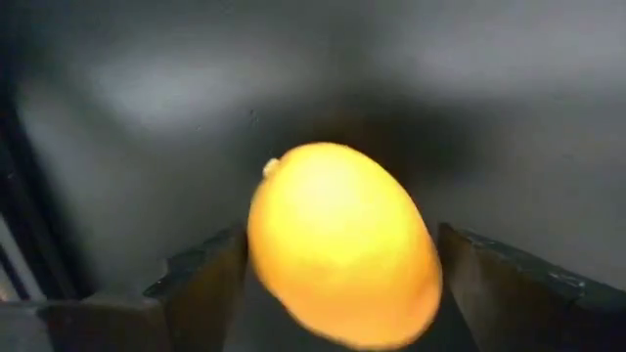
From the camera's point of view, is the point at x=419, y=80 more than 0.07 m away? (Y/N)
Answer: Y.
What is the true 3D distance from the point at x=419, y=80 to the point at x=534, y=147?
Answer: 0.054 m.
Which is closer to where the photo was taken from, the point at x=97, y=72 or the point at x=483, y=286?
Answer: The point at x=483, y=286.
